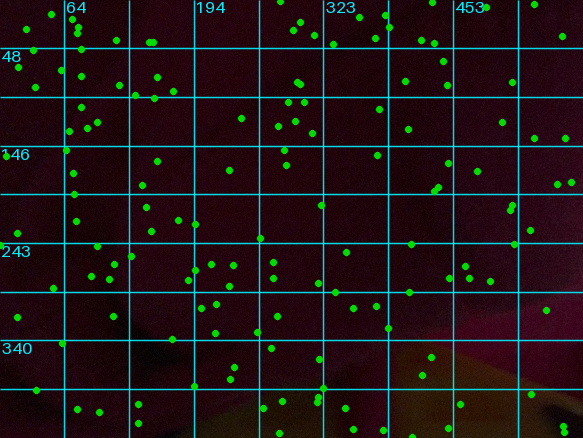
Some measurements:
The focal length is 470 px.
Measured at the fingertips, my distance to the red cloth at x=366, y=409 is 2.9cm.
